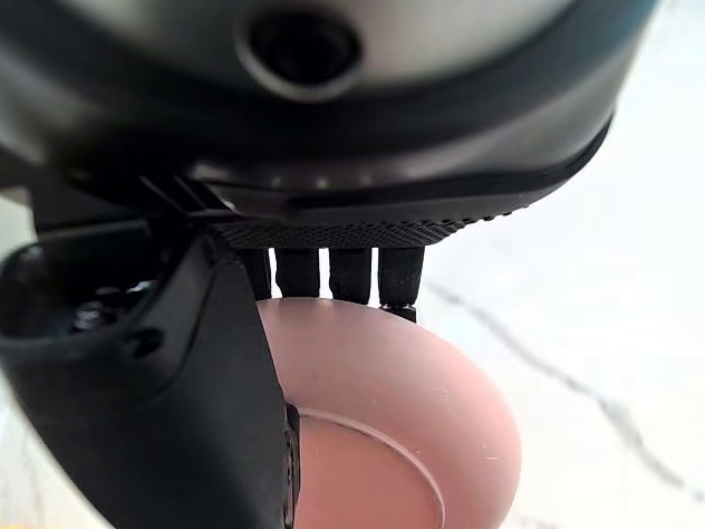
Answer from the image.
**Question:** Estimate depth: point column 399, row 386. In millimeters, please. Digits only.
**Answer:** 118

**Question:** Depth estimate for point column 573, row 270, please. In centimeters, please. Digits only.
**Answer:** 36.8

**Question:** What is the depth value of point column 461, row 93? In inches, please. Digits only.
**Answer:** 1.9

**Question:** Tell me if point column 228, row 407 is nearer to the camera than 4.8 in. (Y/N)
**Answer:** Y

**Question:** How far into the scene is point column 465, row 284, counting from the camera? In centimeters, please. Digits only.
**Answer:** 42.1

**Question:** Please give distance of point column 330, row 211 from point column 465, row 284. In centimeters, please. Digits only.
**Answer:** 38.7

